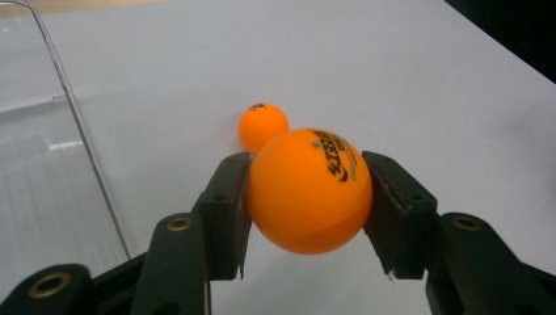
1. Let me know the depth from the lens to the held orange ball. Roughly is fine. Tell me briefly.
I'd estimate 3 inches.
